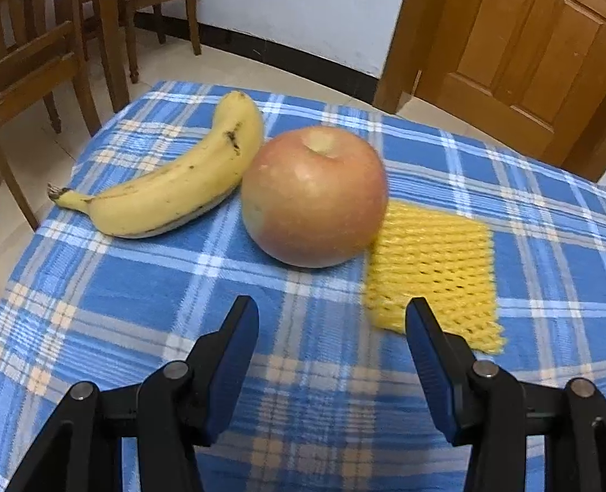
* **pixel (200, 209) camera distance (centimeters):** 17.3
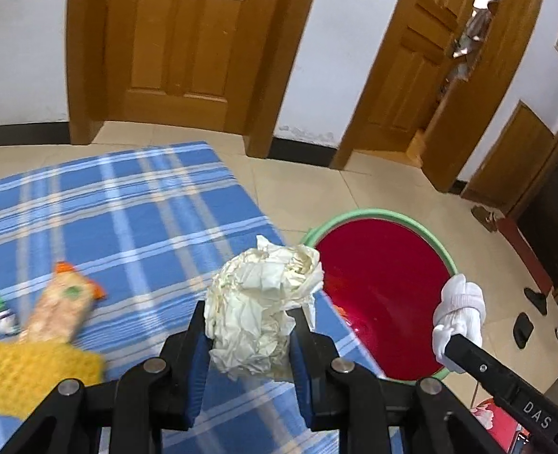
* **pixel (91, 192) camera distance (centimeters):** 26.6
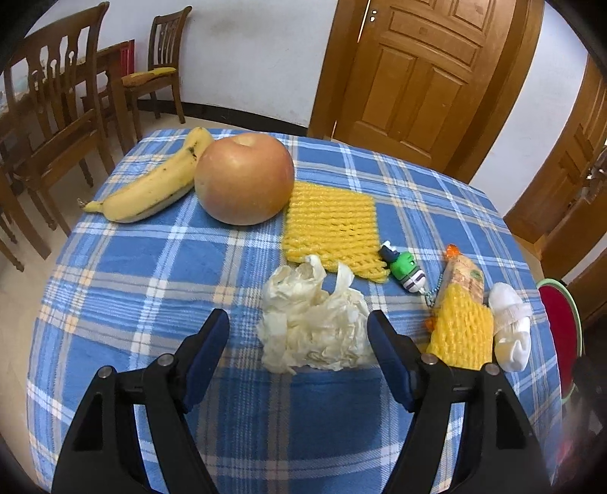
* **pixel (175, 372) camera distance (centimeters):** 6.6
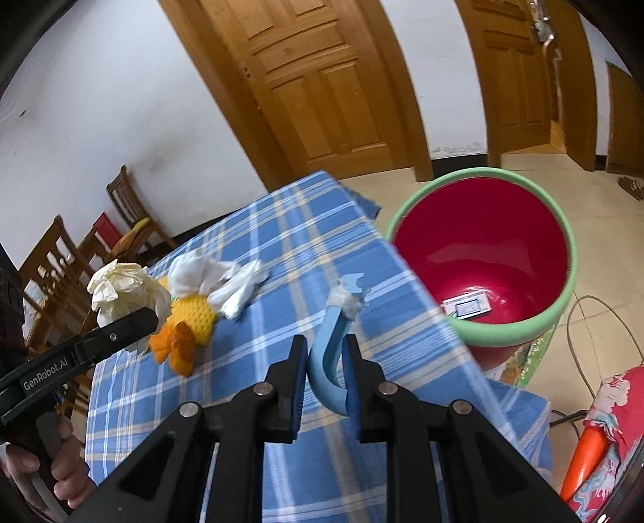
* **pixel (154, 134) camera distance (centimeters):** 113.6
